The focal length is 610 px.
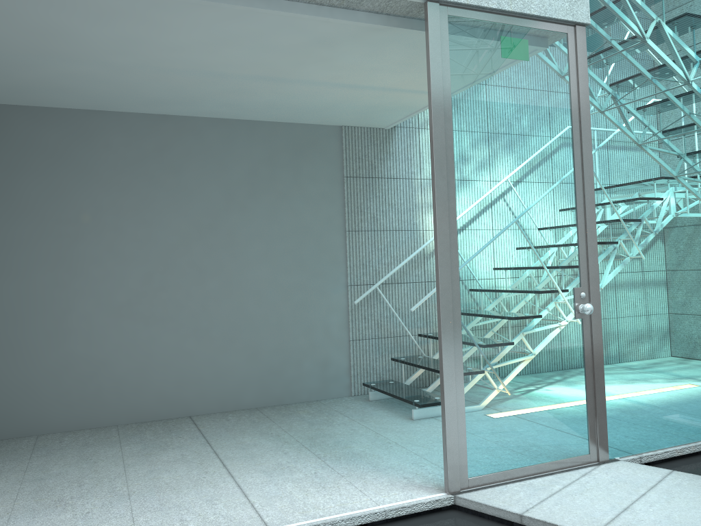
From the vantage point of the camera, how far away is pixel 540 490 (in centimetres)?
246

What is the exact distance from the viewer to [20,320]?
3.64 m

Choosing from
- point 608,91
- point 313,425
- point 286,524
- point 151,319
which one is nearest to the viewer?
point 286,524

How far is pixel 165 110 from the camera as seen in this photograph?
3948 mm

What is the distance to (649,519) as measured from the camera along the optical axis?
215cm

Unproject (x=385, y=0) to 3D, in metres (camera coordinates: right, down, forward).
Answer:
(0.15, -1.01, 2.54)

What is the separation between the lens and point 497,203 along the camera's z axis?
2.64 m

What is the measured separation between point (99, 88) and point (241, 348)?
1.88 metres

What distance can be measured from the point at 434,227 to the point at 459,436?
0.87 meters

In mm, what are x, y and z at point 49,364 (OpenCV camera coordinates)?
(-1831, 743, 3693)

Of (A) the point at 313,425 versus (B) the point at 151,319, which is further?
(B) the point at 151,319

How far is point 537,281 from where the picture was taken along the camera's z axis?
2706 millimetres

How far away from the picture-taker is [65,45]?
2792 mm

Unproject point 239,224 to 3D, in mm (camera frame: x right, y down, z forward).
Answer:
(-765, -117, 4199)

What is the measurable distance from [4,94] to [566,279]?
3.23 metres

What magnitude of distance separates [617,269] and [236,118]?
2649 mm

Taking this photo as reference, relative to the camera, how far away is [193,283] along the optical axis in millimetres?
4052

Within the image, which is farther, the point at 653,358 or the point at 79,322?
the point at 79,322

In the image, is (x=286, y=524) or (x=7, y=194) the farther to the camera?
(x=7, y=194)

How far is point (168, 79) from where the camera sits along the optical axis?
332 cm

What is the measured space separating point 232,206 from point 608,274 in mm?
2455

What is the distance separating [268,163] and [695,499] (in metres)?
3.15

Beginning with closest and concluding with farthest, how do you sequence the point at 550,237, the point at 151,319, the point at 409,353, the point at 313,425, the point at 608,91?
the point at 550,237 < the point at 608,91 < the point at 313,425 < the point at 151,319 < the point at 409,353
